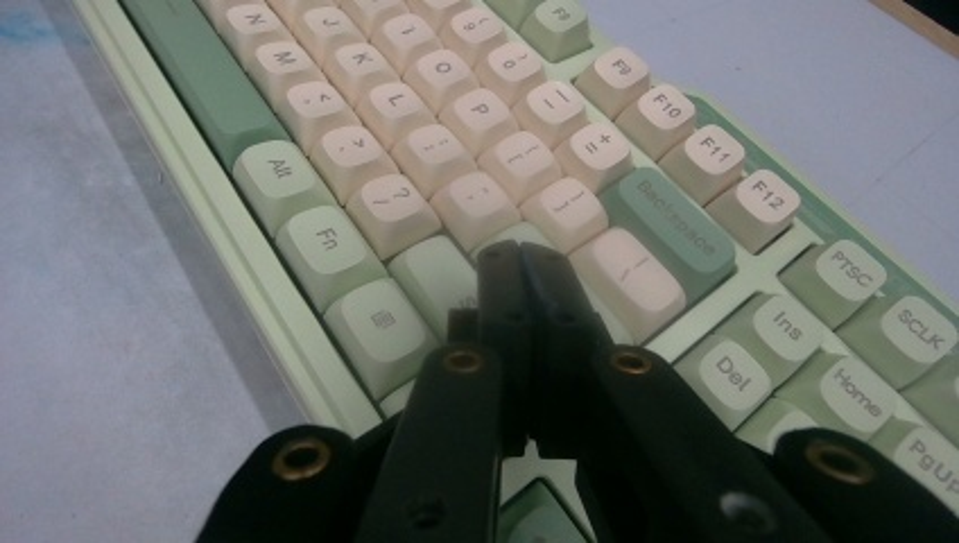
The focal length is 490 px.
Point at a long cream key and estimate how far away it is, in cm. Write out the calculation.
Pixel: (627, 277)
Edges: (595, 240), (667, 322)
Size in the image = sqrt((667 - 595)^2 + (322 - 240)^2) = 109 px
Physical size: about 2.5 cm
Distance = focal length * physical size / size in the image = 490 * 2.5 / 109 = 11.2 cm
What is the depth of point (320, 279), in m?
0.11
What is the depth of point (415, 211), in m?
0.12
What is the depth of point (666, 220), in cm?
12.4
